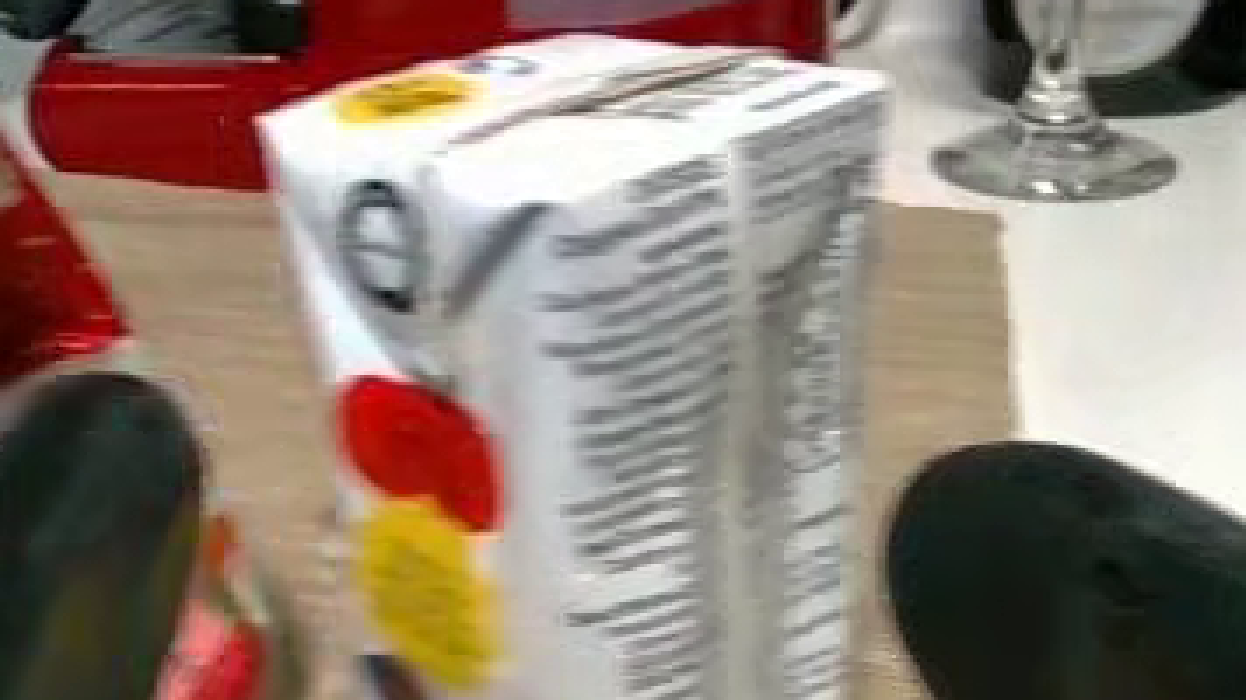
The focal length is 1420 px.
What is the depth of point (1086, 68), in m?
0.413
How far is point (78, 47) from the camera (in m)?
0.496
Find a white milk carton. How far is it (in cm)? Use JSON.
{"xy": [582, 250], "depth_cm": 10.3}
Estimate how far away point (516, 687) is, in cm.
12.3
